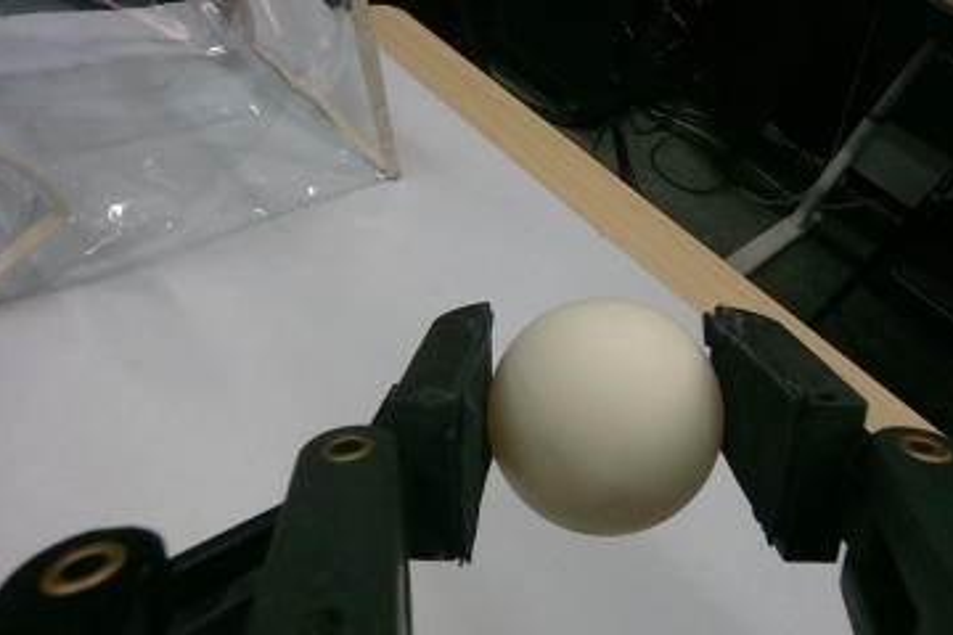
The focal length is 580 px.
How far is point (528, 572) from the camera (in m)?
0.270
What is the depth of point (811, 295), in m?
1.468
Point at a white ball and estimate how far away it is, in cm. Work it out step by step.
Pixel: (604, 390)
Endpoints: (491, 416), (721, 416)
Apparent size = 721 - 491 = 230 px
Actual size ≈ 3.5 cm
Depth = focal length * actual size / apparent size = 580 * 3.5 / 230 = 8.8 cm
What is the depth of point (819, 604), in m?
0.297
